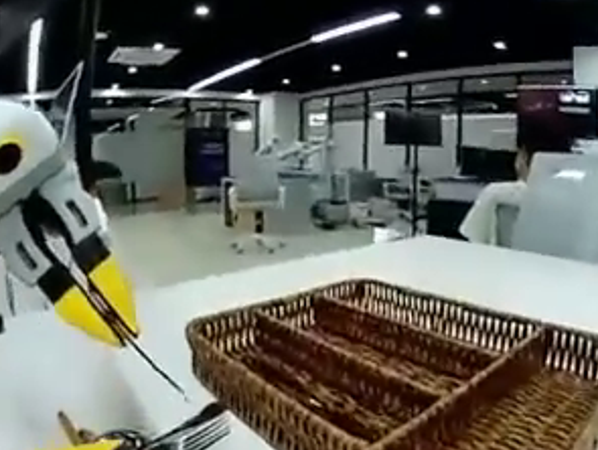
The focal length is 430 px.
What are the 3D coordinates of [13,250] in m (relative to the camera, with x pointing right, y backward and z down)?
(-0.190, -0.237, 0.012)

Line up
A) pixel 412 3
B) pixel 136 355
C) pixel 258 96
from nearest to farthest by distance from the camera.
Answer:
pixel 136 355 → pixel 412 3 → pixel 258 96

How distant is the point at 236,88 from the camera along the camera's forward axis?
5.75 metres

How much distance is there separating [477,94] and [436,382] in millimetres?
5517

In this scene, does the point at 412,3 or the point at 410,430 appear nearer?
the point at 410,430

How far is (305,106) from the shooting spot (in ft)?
19.30

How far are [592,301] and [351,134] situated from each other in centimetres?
534.5

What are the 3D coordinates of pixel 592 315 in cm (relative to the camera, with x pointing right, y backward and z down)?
(42.5, -50.9, 12.7)

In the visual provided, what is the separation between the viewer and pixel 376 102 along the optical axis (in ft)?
18.54

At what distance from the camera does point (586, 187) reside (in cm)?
86.9

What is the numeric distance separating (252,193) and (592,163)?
4033 mm

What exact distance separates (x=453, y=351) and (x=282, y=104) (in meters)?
5.73

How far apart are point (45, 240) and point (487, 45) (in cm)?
571.2

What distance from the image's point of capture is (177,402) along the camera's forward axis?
0.35 meters

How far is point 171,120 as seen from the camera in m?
5.67

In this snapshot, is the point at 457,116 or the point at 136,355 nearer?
the point at 136,355

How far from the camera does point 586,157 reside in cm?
88.2

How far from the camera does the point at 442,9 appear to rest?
160.53 inches

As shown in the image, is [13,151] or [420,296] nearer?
[13,151]

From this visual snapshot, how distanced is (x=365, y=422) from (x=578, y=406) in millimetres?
180

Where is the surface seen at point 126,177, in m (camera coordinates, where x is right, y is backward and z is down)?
(-2.331, -5.442, -0.661)

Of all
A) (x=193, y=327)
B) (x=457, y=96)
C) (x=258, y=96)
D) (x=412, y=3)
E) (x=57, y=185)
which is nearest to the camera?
(x=57, y=185)

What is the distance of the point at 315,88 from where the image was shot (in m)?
5.82
